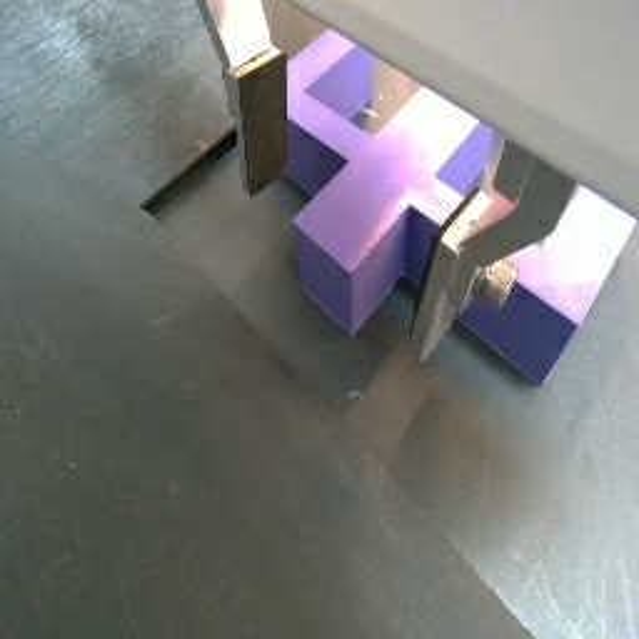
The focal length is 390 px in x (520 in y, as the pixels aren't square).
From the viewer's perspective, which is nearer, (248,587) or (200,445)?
(248,587)

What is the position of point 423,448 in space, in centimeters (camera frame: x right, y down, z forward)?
(3.9, 3.3, 13.6)

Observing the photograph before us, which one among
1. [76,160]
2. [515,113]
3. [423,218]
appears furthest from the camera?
[76,160]

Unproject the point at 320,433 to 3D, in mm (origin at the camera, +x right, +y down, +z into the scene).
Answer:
(3, 26, 122)

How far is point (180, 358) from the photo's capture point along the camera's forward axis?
11.2 centimetres

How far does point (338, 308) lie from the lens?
0.15 metres

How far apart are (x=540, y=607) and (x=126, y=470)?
0.12 meters

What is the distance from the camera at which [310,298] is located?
169 millimetres

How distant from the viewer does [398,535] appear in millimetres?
104

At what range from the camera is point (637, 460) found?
128 mm

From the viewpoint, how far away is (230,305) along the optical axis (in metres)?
0.16

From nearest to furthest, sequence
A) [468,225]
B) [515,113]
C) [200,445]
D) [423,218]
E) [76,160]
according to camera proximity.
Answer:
[515,113] < [200,445] < [468,225] < [423,218] < [76,160]

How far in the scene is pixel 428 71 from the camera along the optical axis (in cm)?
7.0

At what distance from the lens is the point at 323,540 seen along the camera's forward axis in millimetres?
88

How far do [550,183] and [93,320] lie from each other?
0.11m

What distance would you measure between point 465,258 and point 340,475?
58 mm

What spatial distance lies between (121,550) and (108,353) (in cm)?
4.5

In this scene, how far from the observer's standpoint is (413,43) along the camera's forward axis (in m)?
0.07

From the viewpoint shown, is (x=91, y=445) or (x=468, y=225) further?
(x=468, y=225)

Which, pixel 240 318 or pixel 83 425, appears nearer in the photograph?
pixel 83 425

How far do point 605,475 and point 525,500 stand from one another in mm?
28

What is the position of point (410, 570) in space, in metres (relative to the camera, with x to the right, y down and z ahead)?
(0.024, 0.046, 0.096)

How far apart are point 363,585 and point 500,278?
0.08 metres
